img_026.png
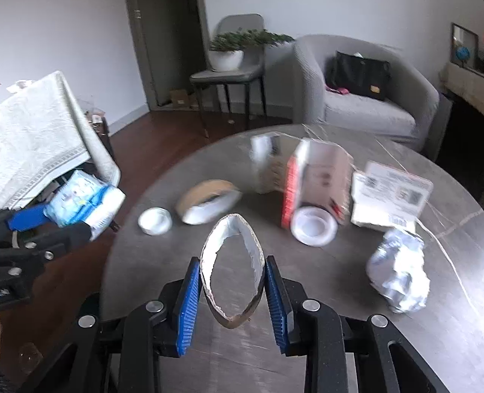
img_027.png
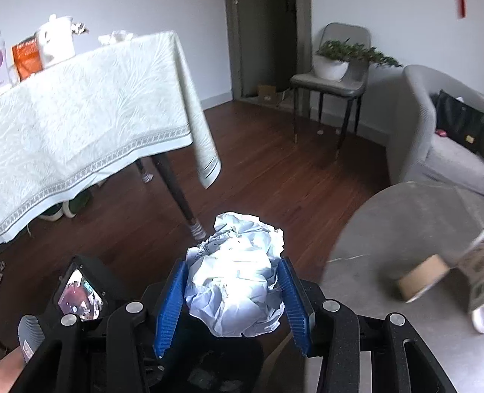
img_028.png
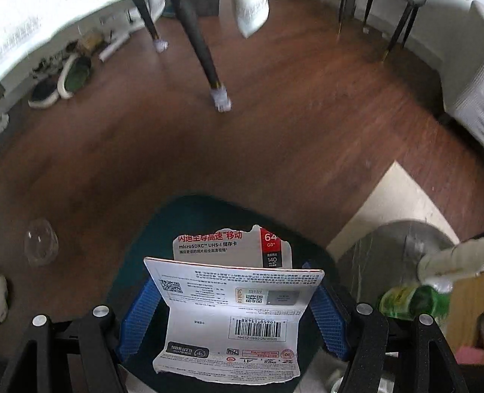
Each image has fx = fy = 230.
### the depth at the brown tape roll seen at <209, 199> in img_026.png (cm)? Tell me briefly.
Approximately 22.7cm.

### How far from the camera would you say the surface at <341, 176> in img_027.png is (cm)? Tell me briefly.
115.8cm.

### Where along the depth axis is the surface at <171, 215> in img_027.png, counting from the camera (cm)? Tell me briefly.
That's 99.1cm.

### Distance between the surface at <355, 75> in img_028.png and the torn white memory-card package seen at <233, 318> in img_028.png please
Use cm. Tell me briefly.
Close to 99.4cm.

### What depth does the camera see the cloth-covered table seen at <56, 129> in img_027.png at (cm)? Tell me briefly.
It's about 32.7cm away.

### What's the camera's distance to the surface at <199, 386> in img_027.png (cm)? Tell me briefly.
Roughly 44.4cm.

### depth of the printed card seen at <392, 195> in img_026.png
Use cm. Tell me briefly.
Roughly 19.6cm.

